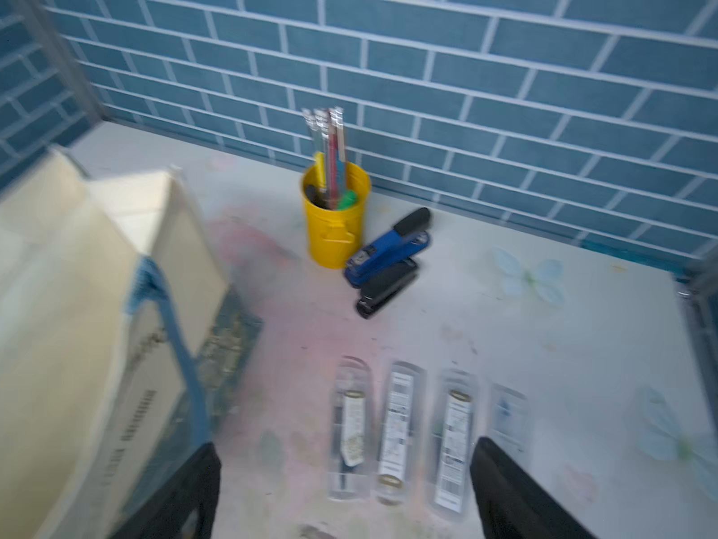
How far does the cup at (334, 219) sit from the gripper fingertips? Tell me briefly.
The gap from the gripper tips to the cup at (334, 219) is around 32.4 centimeters.
